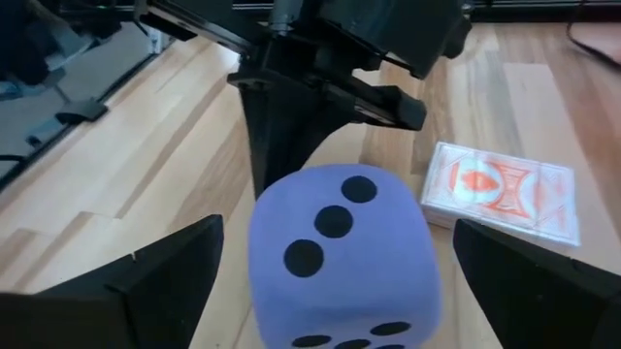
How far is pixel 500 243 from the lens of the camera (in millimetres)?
84

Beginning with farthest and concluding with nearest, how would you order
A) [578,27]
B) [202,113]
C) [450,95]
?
[578,27] → [202,113] → [450,95]

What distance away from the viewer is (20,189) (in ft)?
0.960

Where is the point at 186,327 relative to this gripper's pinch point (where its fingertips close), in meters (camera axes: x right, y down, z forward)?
(-0.043, 0.022, -0.026)

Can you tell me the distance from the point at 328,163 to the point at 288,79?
0.125m

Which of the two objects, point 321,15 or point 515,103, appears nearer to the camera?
point 321,15

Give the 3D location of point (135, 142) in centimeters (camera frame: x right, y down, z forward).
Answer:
(-18.0, -3.4, 32.2)

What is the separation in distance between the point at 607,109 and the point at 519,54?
0.373 feet

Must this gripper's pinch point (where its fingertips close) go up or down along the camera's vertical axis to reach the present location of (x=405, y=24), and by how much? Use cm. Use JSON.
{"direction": "up", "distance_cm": 8.0}

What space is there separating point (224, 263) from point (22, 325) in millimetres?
186

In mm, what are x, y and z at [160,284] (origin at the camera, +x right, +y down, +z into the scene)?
(-33, 24, 70)

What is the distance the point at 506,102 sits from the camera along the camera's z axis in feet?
1.003

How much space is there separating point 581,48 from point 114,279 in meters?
0.480

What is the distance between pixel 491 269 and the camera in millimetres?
88

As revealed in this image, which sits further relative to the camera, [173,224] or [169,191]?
[169,191]

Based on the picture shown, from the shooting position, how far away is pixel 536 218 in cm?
19.6

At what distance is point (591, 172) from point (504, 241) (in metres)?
0.225

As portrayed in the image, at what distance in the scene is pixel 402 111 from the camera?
0.659ft

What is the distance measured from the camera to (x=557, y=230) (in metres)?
0.190

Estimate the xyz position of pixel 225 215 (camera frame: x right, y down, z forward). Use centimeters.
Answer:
(-6.7, 3.1, 24.8)

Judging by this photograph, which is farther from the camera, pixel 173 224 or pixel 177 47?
pixel 177 47

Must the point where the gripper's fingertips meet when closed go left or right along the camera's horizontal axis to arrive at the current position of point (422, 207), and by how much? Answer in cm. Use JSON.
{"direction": "right", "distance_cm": 6.7}

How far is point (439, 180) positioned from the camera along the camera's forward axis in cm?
22.5

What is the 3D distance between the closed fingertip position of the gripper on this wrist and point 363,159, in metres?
0.171

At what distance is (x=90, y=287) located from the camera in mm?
59

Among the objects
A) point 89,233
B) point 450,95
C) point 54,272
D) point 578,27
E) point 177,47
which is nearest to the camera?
point 54,272

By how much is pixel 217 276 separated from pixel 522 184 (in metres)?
0.217
